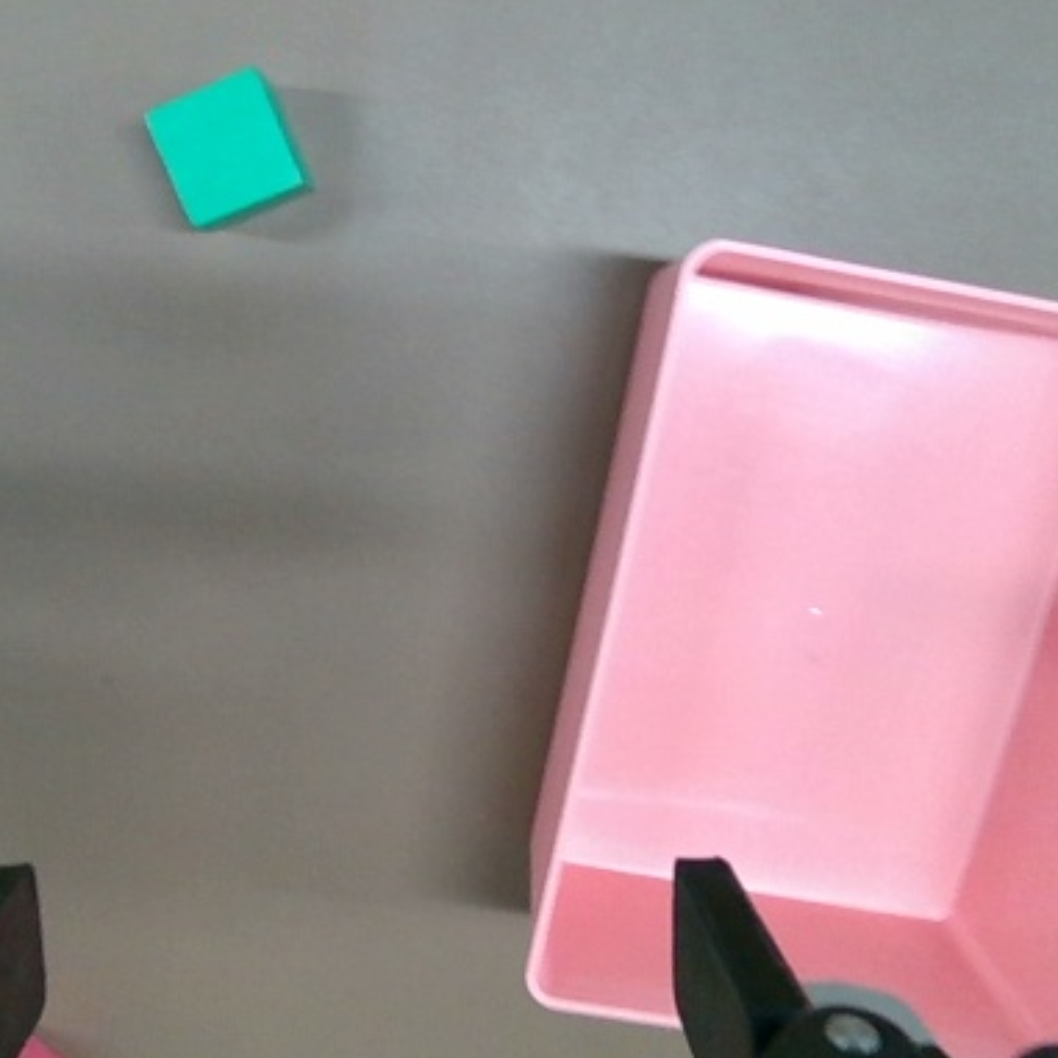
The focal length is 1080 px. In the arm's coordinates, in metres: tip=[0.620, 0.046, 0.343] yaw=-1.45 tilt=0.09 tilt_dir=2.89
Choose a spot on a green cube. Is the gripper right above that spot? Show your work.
Green cube: pixel (229, 148)
Going straight down, the gripper lands at: (423, 463)
Gap right in the picture ≈ -0.073 m
Gap up in the picture ≈ 0.137 m
Picture right, in the arm's axes = (cos(yaw), sin(yaw)) = (cos(-1.45), sin(-1.45)) = (0.121, -0.993)
Picture up, in the arm's axes = (-sin(yaw), cos(yaw)) = (0.993, 0.121)
Move = gap right * picture right + gap up * picture up = -0.073 * (0.121, -0.993) + 0.137 * (0.993, 0.121) = (0.127, 0.089) m
Goal = tip + move = (0.620, 0.046) + (0.127, 0.089) = (0.747, 0.135) m
Distance to move = sqrt(0.127^2 + 0.089^2) = 0.155 m
Lined up (within 0.02 m)? 0.155 >= 0.02, so no
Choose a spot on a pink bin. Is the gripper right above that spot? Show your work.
Pink bin: pixel (931, 542)
Going straight down, the gripper lands at: (423, 463)
Gap right in the picture ≈ 0.241 m
Gap up in the picture ≈ -0.041 m
Picture right, in the arm's axes = (cos(yaw), sin(yaw)) = (cos(-1.45), sin(-1.45)) = (0.121, -0.993)
Picture up, in the arm's axes = (-sin(yaw), cos(yaw)) = (0.993, 0.121)
Move = gap right * picture right + gap up * picture up = 0.241 * (0.121, -0.993) + (-0.041) * (0.993, 0.121) = (-0.012, -0.244) m
Goal = tip + move = (0.620, 0.046) + (-0.012, -0.244) = (0.608, -0.198) m
Distance to move = sqrt((-0.012)^2 + (-0.244)^2) = 0.244 m
Lined up (within 0.02 m)? 0.244 >= 0.02, so no
